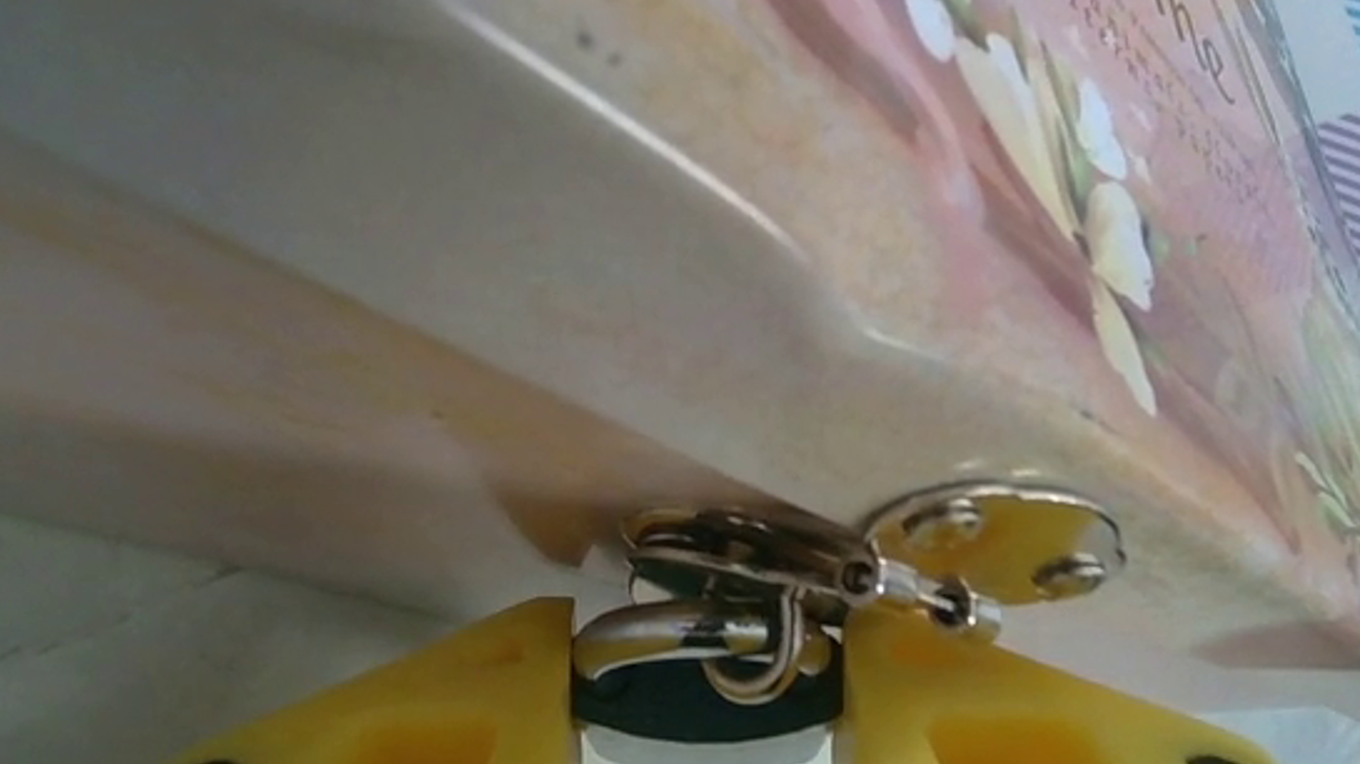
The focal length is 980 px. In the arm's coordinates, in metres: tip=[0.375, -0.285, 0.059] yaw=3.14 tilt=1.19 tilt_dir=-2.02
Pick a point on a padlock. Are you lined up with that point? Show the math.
Padlock: pixel (704, 715)
Spot straight below the gripper: (710, 658)
Error right in the picture ~ -0.005 m
Error up in the picture ~ -0.006 m
Picture right, in the arm's axes = (cos(yaw), sin(yaw)) = (cos(3.14), sin(3.14)) = (-1.000, 0.002)
Picture up, in the arm's axes = (-sin(yaw), cos(yaw)) = (-0.002, -1.000)
Move = error right * picture right + error up * picture up = -0.005 * (-1.000, 0.002) + (-0.006) * (-0.002, -1.000) = (0.005, 0.006) m
Goal = tip + move = (0.375, -0.285) + (0.005, 0.006) = (0.380, -0.279) m
Length of the move = sqrt(0.005**2 + 0.006**2) = 0.008 m
Lined up (within 0.02 m)? 0.008 < 0.02, so yes
